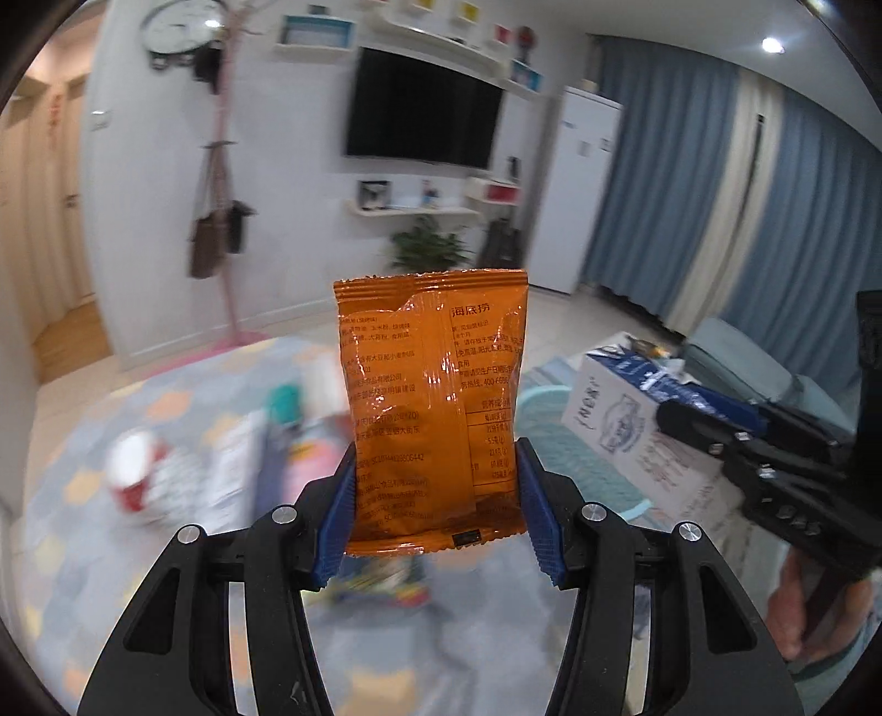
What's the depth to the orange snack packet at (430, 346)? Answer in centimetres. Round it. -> 11
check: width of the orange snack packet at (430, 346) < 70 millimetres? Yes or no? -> yes
